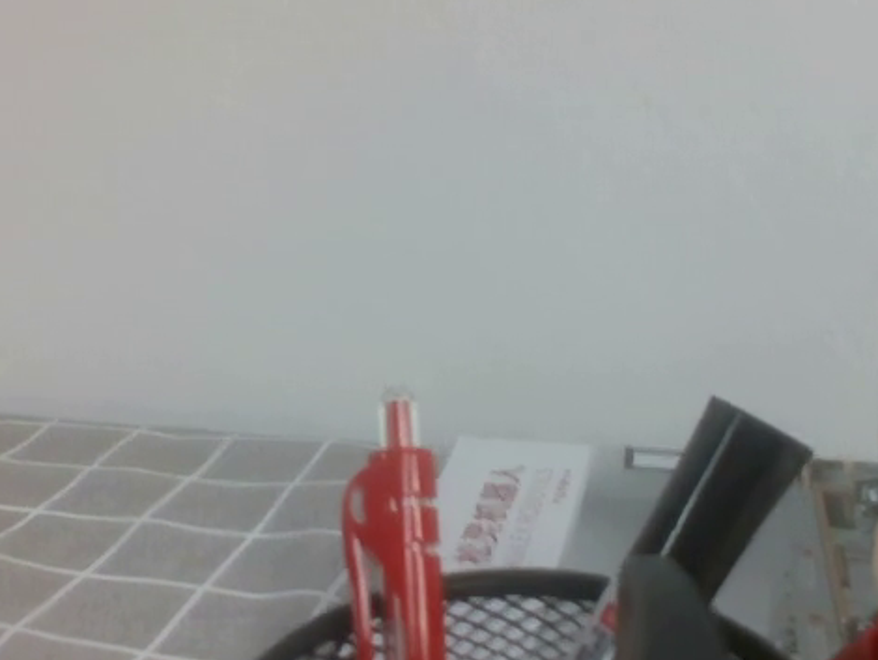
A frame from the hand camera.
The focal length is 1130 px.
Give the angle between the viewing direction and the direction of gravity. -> 72 deg.
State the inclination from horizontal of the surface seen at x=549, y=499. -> 3 deg.
